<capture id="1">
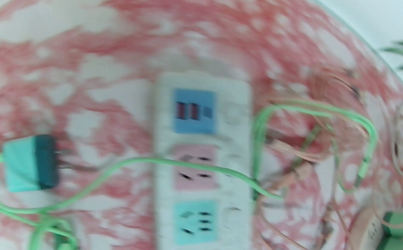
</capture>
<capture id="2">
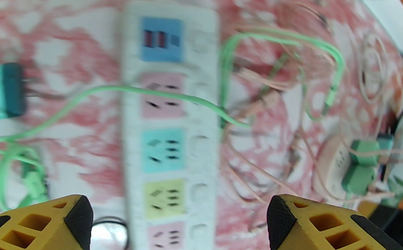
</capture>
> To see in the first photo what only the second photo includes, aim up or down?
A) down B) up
A
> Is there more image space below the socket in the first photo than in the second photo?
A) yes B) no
B
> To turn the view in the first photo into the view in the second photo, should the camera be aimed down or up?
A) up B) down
B
